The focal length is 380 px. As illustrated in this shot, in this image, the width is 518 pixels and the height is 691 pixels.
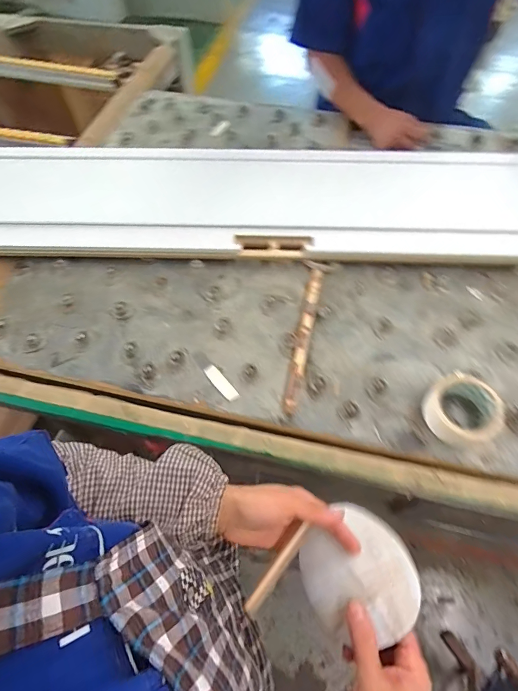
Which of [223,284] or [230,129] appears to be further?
[230,129]

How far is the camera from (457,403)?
0.566 metres

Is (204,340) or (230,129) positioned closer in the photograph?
(204,340)

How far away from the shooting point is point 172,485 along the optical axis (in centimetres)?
36.1

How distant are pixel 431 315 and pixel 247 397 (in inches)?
13.79

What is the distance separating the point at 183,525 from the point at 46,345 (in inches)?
17.07

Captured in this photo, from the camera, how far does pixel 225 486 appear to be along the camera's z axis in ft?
1.220

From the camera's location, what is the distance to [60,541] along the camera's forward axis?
0.706 ft

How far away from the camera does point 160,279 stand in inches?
27.38

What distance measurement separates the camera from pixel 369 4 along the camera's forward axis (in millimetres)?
747

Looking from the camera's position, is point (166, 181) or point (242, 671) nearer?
point (242, 671)

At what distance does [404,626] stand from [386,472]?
0.220 meters

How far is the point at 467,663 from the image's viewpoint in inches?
42.93

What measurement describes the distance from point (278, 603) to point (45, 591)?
1.170 metres

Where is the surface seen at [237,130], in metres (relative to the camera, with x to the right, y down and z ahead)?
(-0.052, -0.530, 0.923)

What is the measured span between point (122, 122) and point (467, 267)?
3.050ft

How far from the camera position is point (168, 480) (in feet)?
1.187

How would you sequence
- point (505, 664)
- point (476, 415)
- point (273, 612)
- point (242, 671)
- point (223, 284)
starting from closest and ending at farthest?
point (242, 671)
point (476, 415)
point (223, 284)
point (505, 664)
point (273, 612)

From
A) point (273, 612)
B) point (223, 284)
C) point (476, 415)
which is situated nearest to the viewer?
point (476, 415)

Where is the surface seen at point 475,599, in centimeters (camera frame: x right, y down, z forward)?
(67.4, 78.9, 117.2)

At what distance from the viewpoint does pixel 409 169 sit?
0.774m

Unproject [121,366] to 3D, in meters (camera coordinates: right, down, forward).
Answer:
(-0.224, 0.034, 0.612)

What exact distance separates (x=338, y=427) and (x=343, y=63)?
32.24 inches
